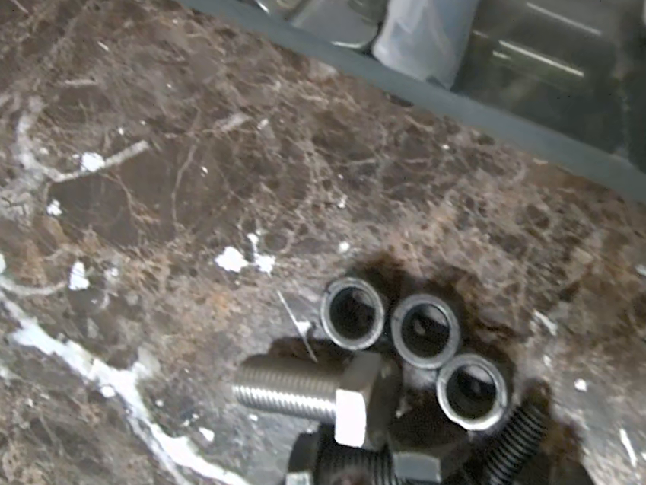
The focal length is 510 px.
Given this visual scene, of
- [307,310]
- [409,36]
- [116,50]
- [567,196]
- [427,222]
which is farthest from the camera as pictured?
[116,50]

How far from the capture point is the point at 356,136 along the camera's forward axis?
16.5cm

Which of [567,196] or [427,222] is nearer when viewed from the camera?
[567,196]

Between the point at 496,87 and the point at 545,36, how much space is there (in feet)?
0.064

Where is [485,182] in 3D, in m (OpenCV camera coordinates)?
(0.048, -0.017, 0.147)

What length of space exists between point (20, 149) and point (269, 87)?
0.342ft

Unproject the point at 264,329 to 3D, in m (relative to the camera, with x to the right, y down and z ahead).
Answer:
(-0.017, 0.027, 0.187)

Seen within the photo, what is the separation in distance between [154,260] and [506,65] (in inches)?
5.37

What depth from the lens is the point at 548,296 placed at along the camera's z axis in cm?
14.2

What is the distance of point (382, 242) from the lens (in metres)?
0.165

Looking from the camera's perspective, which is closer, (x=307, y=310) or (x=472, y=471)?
(x=472, y=471)

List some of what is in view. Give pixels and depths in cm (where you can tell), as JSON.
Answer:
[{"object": "box", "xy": [529, 127]}, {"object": "screws", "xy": [300, 397], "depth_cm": 16.3}]

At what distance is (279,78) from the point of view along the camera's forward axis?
0.175 meters

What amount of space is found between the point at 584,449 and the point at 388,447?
58 millimetres

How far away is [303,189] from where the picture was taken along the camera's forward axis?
17.5 centimetres

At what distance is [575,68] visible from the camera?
130 mm

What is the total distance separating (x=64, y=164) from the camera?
218mm

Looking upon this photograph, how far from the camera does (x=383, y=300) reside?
0.506ft
